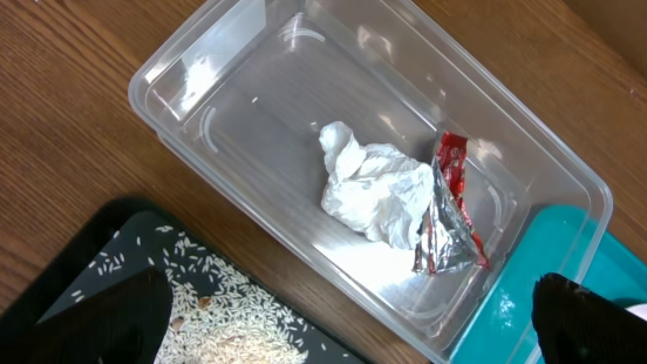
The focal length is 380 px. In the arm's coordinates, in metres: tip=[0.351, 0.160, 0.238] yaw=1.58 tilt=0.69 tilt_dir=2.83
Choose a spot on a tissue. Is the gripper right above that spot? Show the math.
Tissue: at (380, 182)
Going straight down, the gripper lands at: (279, 245)
Error right in the image ≈ 0.076 m
Error up in the image ≈ 0.052 m
Image right, in the arm's axes = (cos(yaw), sin(yaw)) = (cos(1.58), sin(1.58)) = (-0.009, 1.000)
Image up, in the arm's axes = (-sin(yaw), cos(yaw)) = (-1.000, -0.009)
Move = error right * image right + error up * image up = 0.076 * (-0.009, 1.000) + 0.052 * (-1.000, -0.009) = (-0.053, 0.076) m
Goal = tip + move = (0.351, 0.160) + (-0.053, 0.076) = (0.298, 0.236) m
Distance to move = sqrt((-0.053)^2 + 0.076^2) = 0.093 m
Lined up (within 0.02 m)? 0.093 >= 0.02, so no
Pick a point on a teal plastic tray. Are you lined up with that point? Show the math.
Teal plastic tray: at (499, 339)
Going straight down, the gripper lands at: (279, 245)
Error right in the image ≈ 0.210 m
Error up in the image ≈ -0.087 m
Image right, in the arm's axes = (cos(yaw), sin(yaw)) = (cos(1.58), sin(1.58)) = (-0.009, 1.000)
Image up, in the arm's axes = (-sin(yaw), cos(yaw)) = (-1.000, -0.009)
Move = error right * image right + error up * image up = 0.210 * (-0.009, 1.000) + (-0.087) * (-1.000, -0.009) = (0.085, 0.211) m
Goal = tip + move = (0.351, 0.160) + (0.085, 0.211) = (0.436, 0.371) m
Distance to move = sqrt(0.085^2 + 0.211^2) = 0.227 m
Lined up (within 0.02 m)? 0.227 >= 0.02, so no
